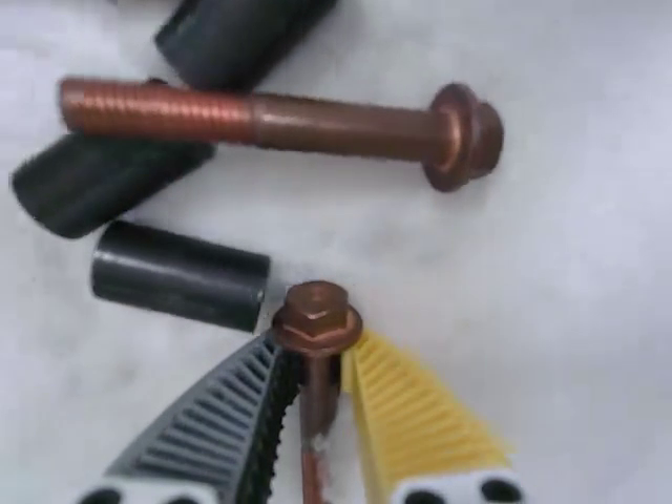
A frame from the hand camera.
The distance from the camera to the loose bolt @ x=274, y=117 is 4 in.
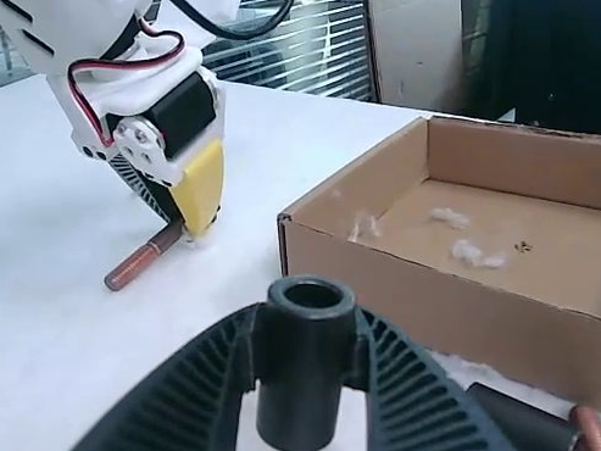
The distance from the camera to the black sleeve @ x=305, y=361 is 5 in.
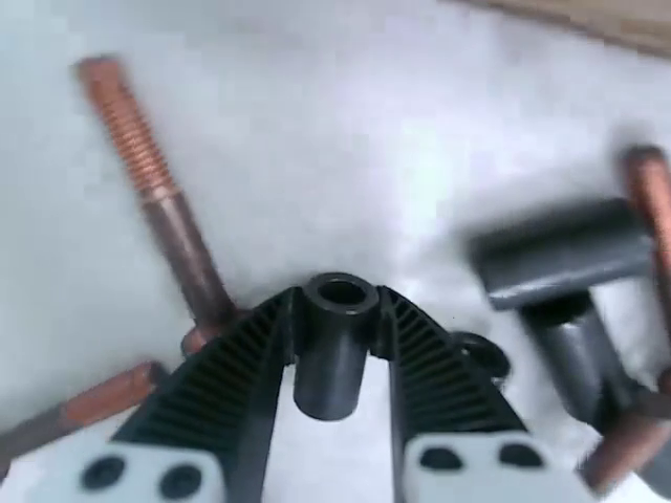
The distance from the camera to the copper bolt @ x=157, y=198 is 5 in.
